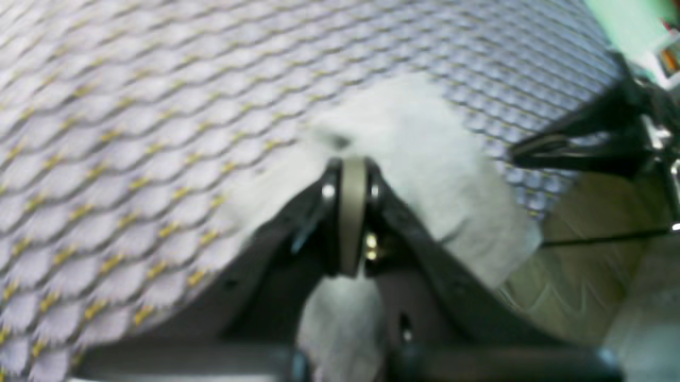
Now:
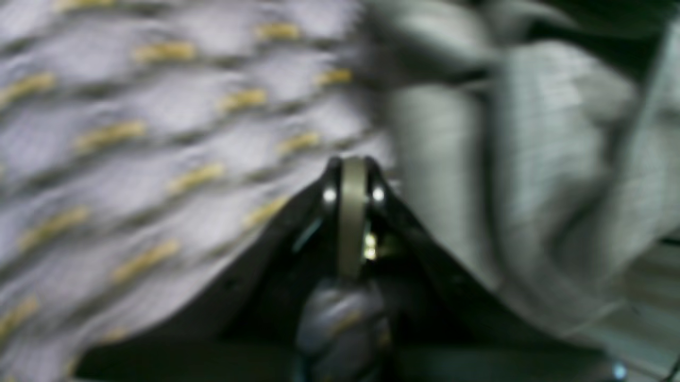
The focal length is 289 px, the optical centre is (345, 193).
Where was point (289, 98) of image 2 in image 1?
hidden
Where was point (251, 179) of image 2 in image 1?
hidden
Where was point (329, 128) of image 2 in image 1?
hidden
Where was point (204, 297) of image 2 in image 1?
on the gripper
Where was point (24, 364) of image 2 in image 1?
out of view
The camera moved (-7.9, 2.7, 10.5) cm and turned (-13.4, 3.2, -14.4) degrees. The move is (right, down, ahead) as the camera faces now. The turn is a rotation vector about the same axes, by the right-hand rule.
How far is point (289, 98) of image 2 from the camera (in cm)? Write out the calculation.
Same point in image 1: hidden, so can't triangulate
Depth by eye: about 10.9 cm
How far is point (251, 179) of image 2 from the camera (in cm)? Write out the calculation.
Same point in image 1: hidden, so can't triangulate
Depth by eye: about 10.6 cm
